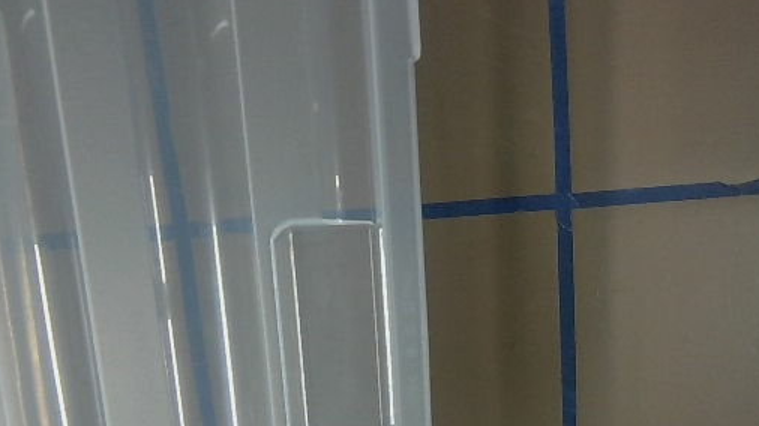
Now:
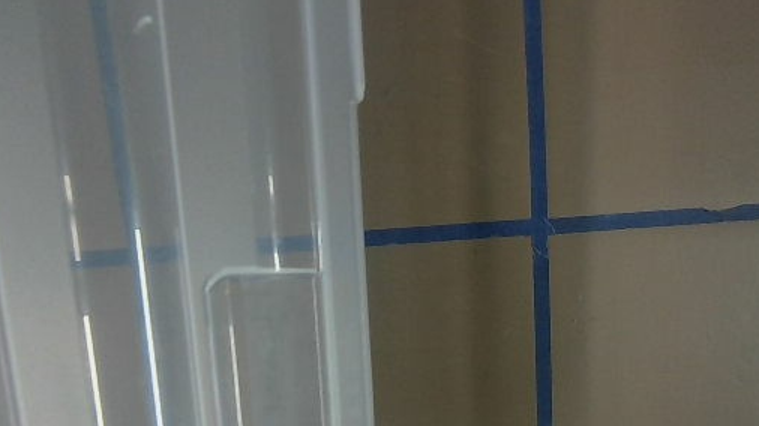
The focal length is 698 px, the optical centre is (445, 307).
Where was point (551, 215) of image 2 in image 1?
[574, 190]
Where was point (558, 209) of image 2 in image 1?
[581, 184]
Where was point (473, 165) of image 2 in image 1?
[500, 142]
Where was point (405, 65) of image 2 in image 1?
[435, 46]
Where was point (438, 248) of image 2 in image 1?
[467, 222]
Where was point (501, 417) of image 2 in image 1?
[527, 387]
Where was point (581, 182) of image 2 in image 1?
[603, 157]
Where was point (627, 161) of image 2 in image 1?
[648, 137]
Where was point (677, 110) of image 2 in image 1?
[695, 87]
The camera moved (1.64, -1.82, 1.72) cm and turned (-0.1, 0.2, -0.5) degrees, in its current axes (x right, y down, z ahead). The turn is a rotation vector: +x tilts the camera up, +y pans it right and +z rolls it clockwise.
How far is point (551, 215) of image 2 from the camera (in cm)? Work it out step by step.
In image 1: (574, 190)
Lens distortion: small
With the camera's turn undone = (574, 190) rotated by (0.1, -0.2, 0.5) degrees = (573, 190)
Parallax in y = 190 - 215 = -25 px
Pixels from centre = 190 - 307 = -117 px
Depth = (focal length * move down - pixels from centre * move ahead) / parallax = (698 * (-1.82) - (-117) * 1.72) / (-25) = (-1270.36 - (-201.24)) / (-25) = -1069.12 / (-25) = 42.8 cm
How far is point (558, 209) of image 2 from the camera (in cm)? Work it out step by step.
In image 1: (581, 184)
Lens distortion: small
With the camera's turn undone = (581, 184) rotated by (0.1, -0.2, 0.5) degrees = (580, 184)
Parallax in y = 184 - 209 = -25 px
Pixels from centre = 184 - 307 = -123 px
Depth = (focal length * move down - pixels from centre * move ahead) / parallax = (698 * (-1.82) - (-123) * 1.72) / (-25) = (-1270.36 - (-211.56)) / (-25) = -1058.8 / (-25) = 42.4 cm
